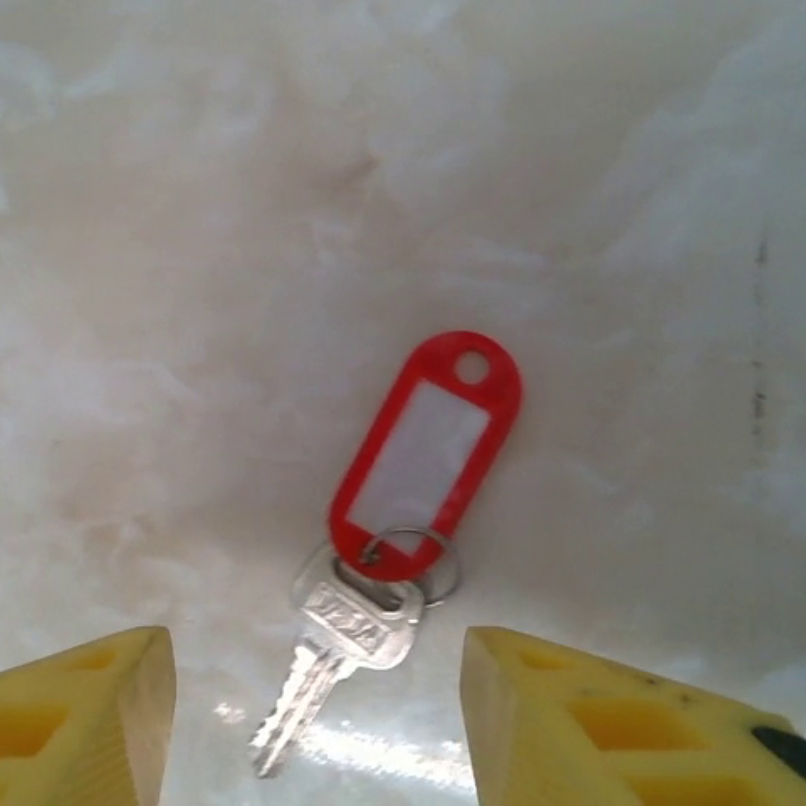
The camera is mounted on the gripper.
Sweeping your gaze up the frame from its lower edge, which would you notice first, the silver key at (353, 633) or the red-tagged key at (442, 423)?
The silver key.

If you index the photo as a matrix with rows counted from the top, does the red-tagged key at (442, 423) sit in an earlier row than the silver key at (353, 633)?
Yes.

